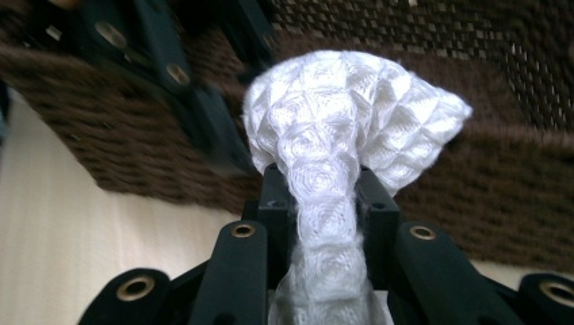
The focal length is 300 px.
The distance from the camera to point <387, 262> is 7.1 centimeters.
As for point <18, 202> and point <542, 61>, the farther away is point <542, 61>.
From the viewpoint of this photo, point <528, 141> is 11.9 centimeters away.
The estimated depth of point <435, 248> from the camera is 6.1 centimeters.
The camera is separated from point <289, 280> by 7.2 centimeters.
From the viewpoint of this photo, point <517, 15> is 31.9 centimeters away.
